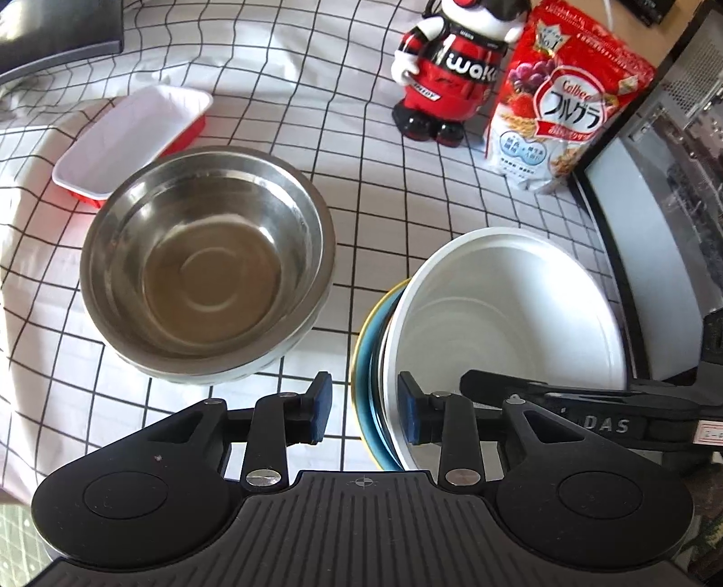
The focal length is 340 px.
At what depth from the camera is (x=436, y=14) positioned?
0.834 feet

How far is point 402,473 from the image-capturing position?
62 mm

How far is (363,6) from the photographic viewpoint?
31.0cm

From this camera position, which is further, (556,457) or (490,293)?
(490,293)

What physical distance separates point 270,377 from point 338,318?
0.070 m

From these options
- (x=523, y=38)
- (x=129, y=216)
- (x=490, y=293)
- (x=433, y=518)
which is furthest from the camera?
(x=523, y=38)

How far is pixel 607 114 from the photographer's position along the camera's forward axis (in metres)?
0.309

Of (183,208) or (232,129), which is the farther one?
(232,129)

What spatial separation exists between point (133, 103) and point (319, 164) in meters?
0.244

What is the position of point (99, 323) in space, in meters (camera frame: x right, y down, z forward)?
(-0.154, 0.016, 0.153)

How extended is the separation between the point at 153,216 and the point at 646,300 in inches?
19.96

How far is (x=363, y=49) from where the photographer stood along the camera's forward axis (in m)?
0.347

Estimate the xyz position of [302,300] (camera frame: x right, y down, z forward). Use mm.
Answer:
(-35, 3, 196)

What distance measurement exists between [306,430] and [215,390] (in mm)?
154

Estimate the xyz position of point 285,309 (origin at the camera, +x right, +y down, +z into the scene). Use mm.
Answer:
(-52, 8, 224)

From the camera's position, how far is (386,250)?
0.301m

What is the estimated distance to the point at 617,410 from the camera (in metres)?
0.112

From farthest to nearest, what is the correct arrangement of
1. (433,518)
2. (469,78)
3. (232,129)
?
(232,129) > (469,78) > (433,518)

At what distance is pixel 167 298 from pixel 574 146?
469 millimetres

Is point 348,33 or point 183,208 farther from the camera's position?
point 348,33

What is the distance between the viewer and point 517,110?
302 mm

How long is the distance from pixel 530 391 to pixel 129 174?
385mm

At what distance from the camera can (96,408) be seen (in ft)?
0.605
